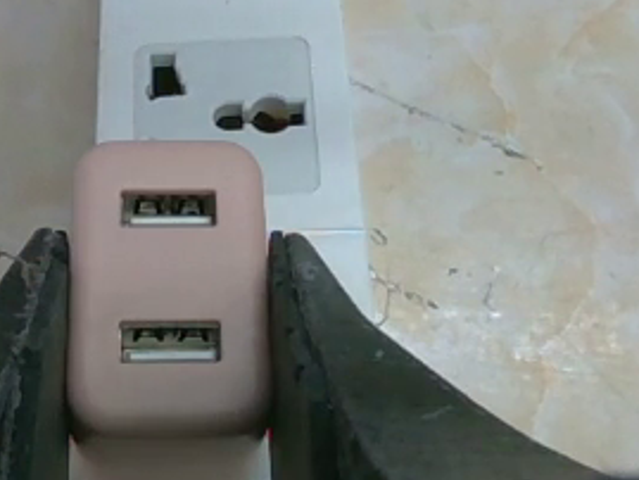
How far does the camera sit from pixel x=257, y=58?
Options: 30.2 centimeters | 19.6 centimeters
19.6 centimeters
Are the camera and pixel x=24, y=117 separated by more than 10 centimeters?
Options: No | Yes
Yes
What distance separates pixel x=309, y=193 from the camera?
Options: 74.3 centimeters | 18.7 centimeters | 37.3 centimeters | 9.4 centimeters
18.7 centimeters
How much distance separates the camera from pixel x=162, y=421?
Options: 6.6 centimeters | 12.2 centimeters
12.2 centimeters
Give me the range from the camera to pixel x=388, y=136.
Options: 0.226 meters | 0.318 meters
0.226 meters
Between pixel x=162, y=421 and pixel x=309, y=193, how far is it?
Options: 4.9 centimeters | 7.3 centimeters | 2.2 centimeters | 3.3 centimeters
7.3 centimeters
